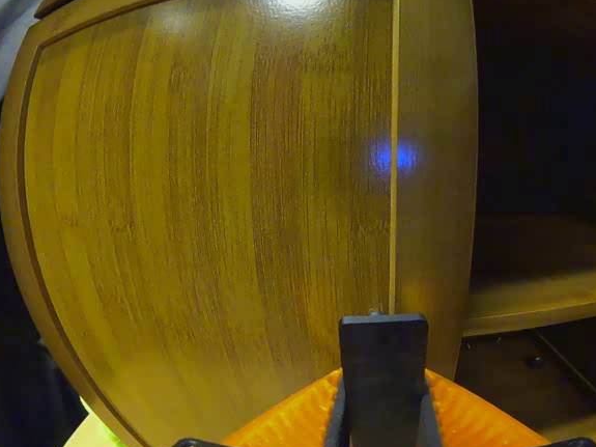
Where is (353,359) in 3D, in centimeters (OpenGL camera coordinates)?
(1.7, -5.5, -10.7)

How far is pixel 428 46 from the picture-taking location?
4.10 inches

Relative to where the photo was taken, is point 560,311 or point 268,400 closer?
point 560,311

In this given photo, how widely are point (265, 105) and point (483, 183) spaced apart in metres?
0.376

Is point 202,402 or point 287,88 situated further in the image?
point 202,402

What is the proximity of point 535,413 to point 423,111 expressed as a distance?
44.4 centimetres

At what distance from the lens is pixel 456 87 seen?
10.8 cm

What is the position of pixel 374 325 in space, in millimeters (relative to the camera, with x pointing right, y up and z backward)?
(24, -39, -105)

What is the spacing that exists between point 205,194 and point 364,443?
0.451 ft

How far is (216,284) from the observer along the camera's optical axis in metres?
0.151

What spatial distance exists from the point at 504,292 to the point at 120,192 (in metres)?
0.210

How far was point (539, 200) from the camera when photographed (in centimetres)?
37.6

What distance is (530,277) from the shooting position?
16.8 cm

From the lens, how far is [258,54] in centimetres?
11.8

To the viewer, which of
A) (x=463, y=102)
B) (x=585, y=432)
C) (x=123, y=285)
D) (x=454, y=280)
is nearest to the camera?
(x=463, y=102)

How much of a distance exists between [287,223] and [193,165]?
0.050 meters

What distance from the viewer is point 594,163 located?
0.285 m

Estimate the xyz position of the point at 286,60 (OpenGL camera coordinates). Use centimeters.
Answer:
(-0.8, 7.2, -11.7)

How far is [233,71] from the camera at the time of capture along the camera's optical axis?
0.122 m

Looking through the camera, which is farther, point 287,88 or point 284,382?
point 284,382

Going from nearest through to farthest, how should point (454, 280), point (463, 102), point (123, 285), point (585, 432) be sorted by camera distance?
point (463, 102)
point (454, 280)
point (123, 285)
point (585, 432)

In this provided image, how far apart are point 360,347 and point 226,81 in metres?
0.126

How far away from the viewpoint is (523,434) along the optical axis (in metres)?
0.063
